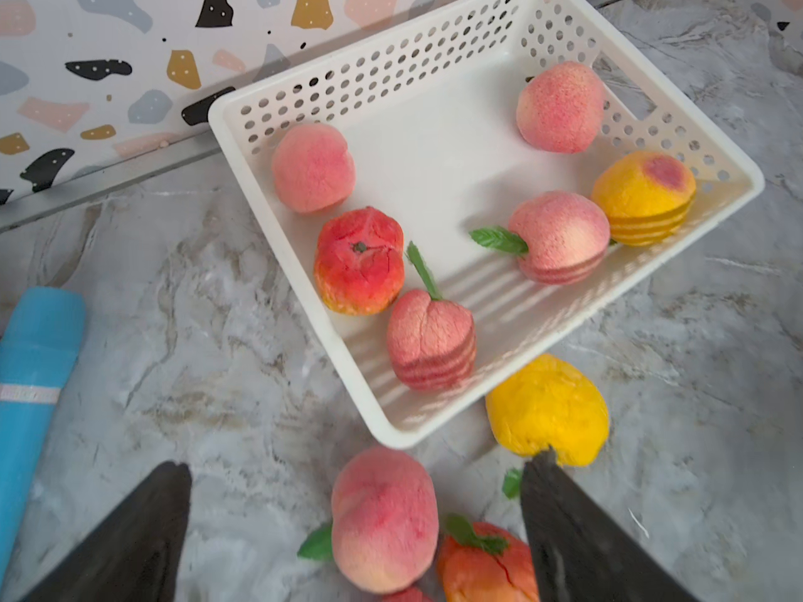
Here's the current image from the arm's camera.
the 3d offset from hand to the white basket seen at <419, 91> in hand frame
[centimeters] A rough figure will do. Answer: Right: 6 cm, up: 2 cm, forward: 38 cm.
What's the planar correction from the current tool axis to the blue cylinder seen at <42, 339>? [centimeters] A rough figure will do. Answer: Left: 20 cm, down: 9 cm.
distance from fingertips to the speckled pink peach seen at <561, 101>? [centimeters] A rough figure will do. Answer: About 35 cm.
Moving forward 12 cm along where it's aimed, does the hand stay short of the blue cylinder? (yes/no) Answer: Yes.
